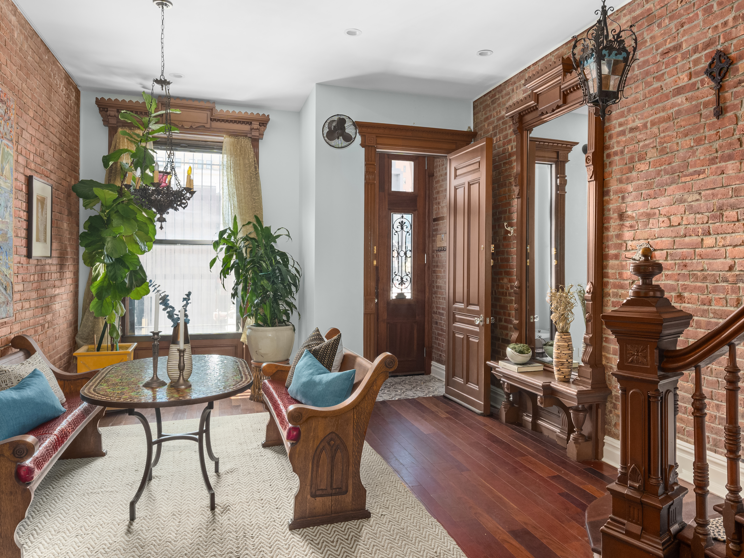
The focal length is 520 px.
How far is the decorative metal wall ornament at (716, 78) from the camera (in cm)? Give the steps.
Edges: (727, 55), (715, 118)
Real size ≈ 35.2 cm
Size in the image = √((727 − 715)² + (118 − 55)²) = 64 px
Depth = focal length × real size ÷ size in the image = 520 × 35.2 ÷ 64 = 286.0 cm
